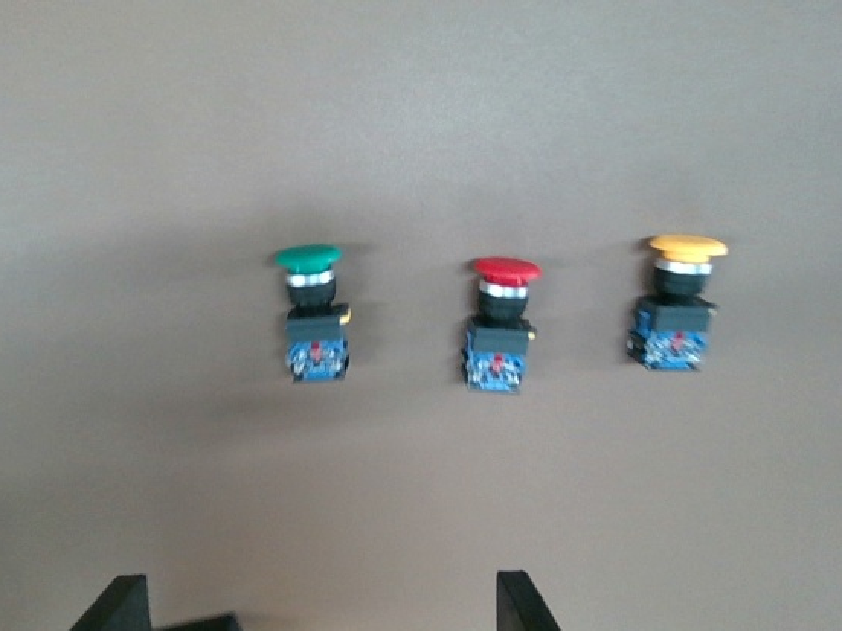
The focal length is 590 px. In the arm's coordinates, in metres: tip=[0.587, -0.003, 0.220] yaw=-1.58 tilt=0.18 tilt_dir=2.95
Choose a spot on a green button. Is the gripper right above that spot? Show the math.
Green button: pixel (316, 258)
Where the gripper would land: (352, 362)
Offset right in the picture ≈ -0.018 m
Offset up in the picture ≈ 0.068 m
Picture right, in the arm's axes = (cos(yaw), sin(yaw)) = (cos(-1.58), sin(-1.58)) = (-0.009, -1.000)
Picture up, in the arm's axes = (-sin(yaw), cos(yaw)) = (1.000, -0.009)
Move = offset right · picture right + offset up · picture up = -0.018 · (-0.009, -1.000) + 0.068 · (1.000, -0.009) = (0.068, 0.017) m
Target = tip + move = (0.587, -0.003) + (0.068, 0.017) = (0.655, 0.014) m
Distance to move = √(0.068² + 0.017²) = 0.070 m
Lined up (within 0.02 m)? 0.070 ≥ 0.02, so no
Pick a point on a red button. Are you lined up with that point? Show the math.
Red button: pixel (499, 270)
Where the gripper would land: (352, 362)
Offset right in the picture ≈ 0.085 m
Offset up in the picture ≈ 0.060 m
Picture right, in the arm's axes = (cos(yaw), sin(yaw)) = (cos(-1.58), sin(-1.58)) = (-0.009, -1.000)
Picture up, in the arm's axes = (-sin(yaw), cos(yaw)) = (1.000, -0.009)
Move = offset right · picture right + offset up · picture up = 0.085 · (-0.009, -1.000) + 0.060 · (1.000, -0.009) = (0.059, -0.086) m
Target = tip + move = (0.587, -0.003) + (0.059, -0.086) = (0.646, -0.089) m
Distance to move = √(0.059² + (-0.086)²) = 0.104 m
Lined up (within 0.02 m)? 0.104 ≥ 0.02, so no
